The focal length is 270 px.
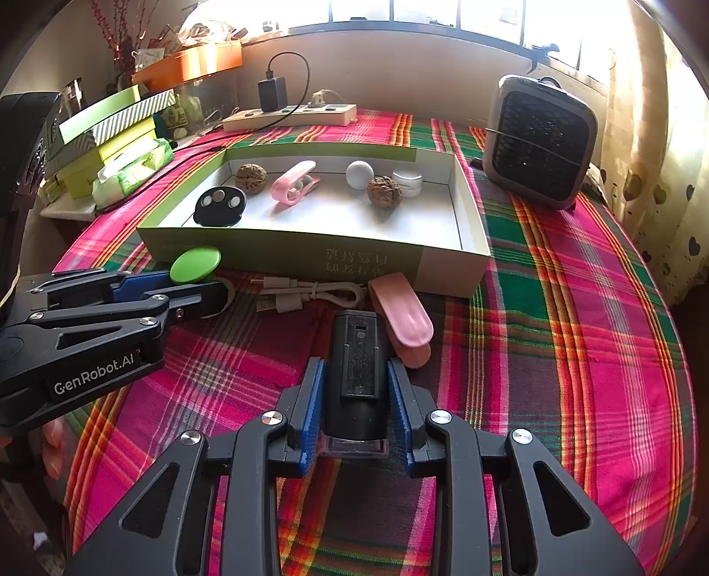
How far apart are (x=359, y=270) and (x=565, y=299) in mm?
153

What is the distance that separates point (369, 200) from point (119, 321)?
20.2 centimetres

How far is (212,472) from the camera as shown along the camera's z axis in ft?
0.20

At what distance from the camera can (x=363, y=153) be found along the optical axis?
23.4cm

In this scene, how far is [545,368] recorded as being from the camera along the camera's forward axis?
0.409 ft

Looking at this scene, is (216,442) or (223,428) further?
(223,428)

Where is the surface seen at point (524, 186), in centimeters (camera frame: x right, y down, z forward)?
(18.1, -11.6, 22.9)

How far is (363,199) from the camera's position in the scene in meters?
0.22

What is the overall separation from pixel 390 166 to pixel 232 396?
23.1 cm

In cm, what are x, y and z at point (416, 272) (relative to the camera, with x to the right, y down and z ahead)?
(3.5, -1.4, 14.5)

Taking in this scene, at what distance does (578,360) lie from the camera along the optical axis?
4.92 inches

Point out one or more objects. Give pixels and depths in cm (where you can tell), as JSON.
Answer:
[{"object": "green lid", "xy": [196, 265], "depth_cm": 13.4}, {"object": "pink clip", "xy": [401, 315], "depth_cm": 12.3}, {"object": "box", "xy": [284, 253], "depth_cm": 15.3}, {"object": "coiled cable", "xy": [310, 293]}, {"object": "heater", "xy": [539, 142], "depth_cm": 18.9}]

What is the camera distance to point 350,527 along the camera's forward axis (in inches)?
3.27

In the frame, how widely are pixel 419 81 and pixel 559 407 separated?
612mm

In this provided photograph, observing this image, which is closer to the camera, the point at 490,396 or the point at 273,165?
the point at 490,396

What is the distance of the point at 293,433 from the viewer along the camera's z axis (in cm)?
7.4

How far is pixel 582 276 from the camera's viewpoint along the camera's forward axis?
17.0cm

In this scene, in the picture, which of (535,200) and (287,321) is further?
(535,200)
